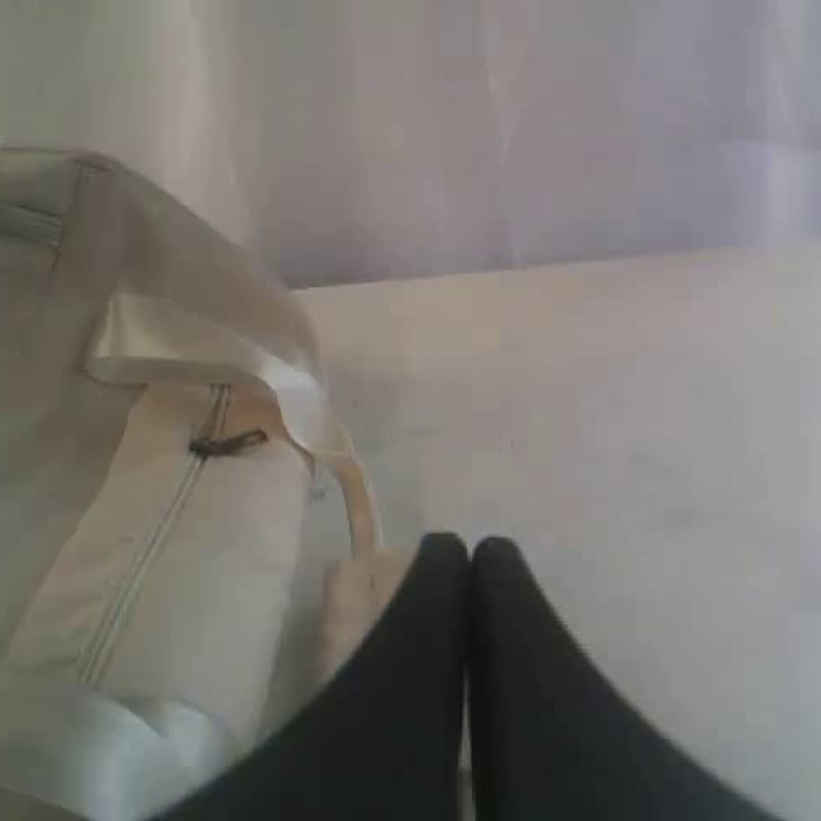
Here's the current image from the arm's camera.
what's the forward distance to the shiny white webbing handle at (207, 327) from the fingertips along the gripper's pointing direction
272 mm.
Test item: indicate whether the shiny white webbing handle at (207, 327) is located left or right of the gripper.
Left.
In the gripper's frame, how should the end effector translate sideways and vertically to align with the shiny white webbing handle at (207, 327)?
117 mm left, 45 mm down.
